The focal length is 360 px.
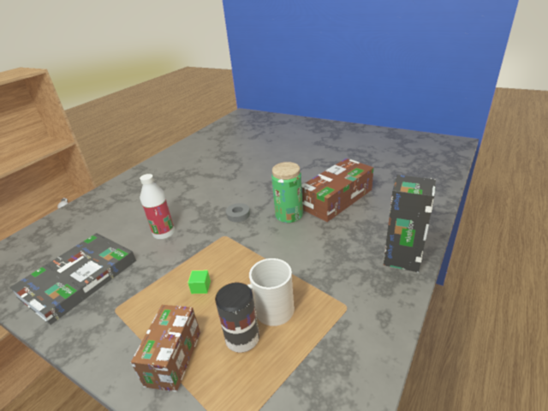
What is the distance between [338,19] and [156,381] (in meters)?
1.334

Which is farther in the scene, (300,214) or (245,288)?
(300,214)

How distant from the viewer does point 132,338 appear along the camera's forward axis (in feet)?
2.314

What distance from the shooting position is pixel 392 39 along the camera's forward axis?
4.248ft

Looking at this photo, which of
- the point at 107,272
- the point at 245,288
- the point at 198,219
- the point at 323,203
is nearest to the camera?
the point at 245,288

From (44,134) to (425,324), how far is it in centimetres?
182.3

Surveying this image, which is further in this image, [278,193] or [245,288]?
[278,193]

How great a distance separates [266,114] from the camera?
1716mm

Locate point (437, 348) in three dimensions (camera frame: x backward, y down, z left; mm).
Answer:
(-1469, 592, -674)

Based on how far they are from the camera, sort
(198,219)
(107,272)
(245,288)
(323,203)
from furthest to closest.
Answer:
1. (198,219)
2. (323,203)
3. (107,272)
4. (245,288)

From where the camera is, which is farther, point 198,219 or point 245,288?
point 198,219

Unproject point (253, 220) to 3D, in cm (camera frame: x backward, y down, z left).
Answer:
(-100.3, 4.2, 5.9)

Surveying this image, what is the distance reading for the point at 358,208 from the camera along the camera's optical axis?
1.011 meters

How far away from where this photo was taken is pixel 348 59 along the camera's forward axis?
1412 mm

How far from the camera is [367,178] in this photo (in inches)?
40.87

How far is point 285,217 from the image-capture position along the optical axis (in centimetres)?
96.3

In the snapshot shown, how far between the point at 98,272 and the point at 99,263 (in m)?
0.034

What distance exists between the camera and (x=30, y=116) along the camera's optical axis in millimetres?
1421

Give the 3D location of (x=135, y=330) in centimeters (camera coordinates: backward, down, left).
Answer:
(-72.0, 25.2, 28.0)

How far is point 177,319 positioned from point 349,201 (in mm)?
582

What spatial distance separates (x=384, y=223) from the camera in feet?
3.106

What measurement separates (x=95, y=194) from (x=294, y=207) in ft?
2.300

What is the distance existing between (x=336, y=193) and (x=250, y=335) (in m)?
0.458
